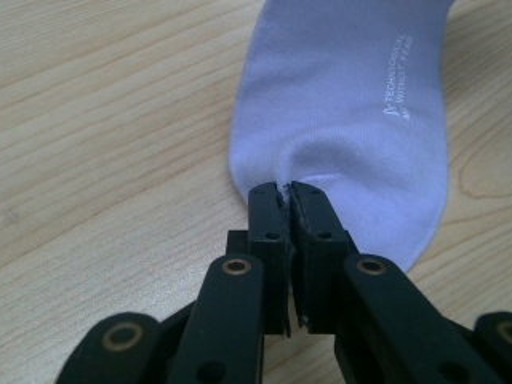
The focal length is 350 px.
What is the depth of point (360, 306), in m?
0.06
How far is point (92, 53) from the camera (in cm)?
15.2
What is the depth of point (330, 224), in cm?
7.9
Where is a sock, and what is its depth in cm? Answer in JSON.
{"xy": [338, 124], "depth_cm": 11.3}
